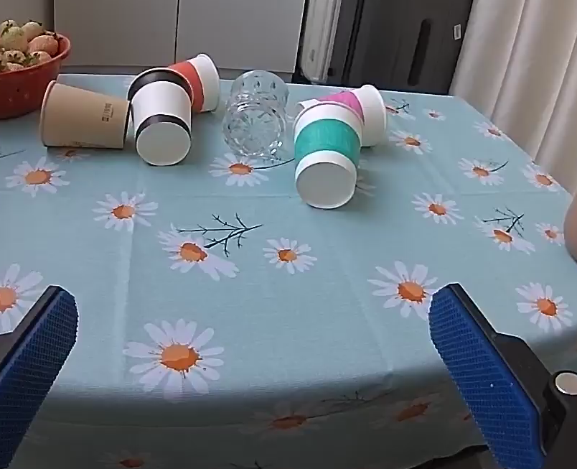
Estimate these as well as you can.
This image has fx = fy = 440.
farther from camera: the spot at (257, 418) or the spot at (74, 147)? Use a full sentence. Of the pair the spot at (257, 418) and the spot at (74, 147), the one farther out is the spot at (74, 147).
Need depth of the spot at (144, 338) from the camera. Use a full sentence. In camera coordinates, the spot at (144, 338) has a depth of 269 millimetres.
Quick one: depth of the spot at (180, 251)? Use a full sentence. Looking through the camera, the spot at (180, 251) is about 338 millimetres away.
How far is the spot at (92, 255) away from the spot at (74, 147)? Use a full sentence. Between the spot at (92, 255) and the spot at (74, 147), the distance is 172 millimetres.
